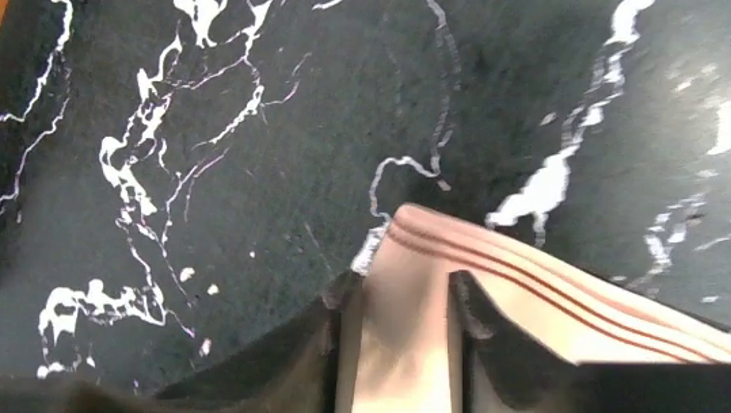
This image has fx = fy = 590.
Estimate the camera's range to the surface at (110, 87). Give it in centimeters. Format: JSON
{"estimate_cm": 21.5}

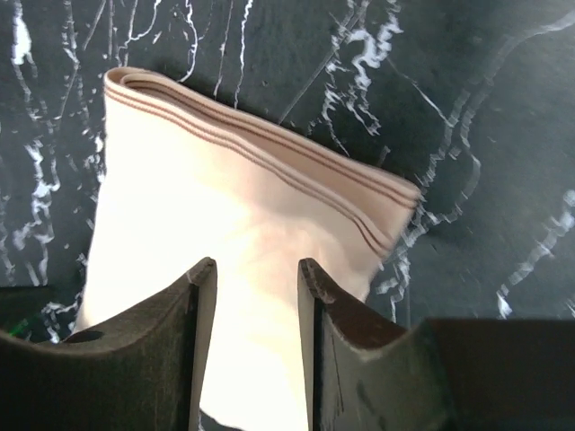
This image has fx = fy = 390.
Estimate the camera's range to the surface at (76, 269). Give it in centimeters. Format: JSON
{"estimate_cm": 28.9}

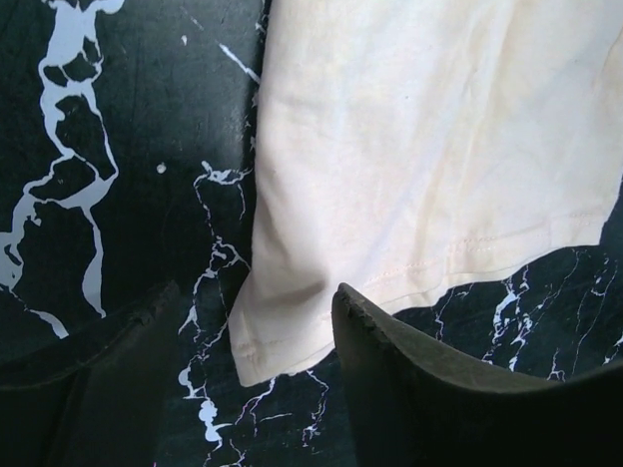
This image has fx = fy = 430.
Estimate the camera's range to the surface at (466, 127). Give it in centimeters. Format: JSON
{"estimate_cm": 17.7}

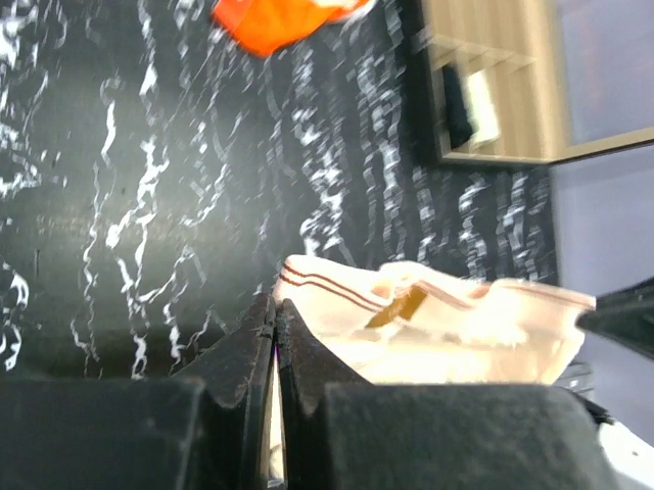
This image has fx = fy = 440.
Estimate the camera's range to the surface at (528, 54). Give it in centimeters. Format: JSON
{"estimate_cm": 75.0}

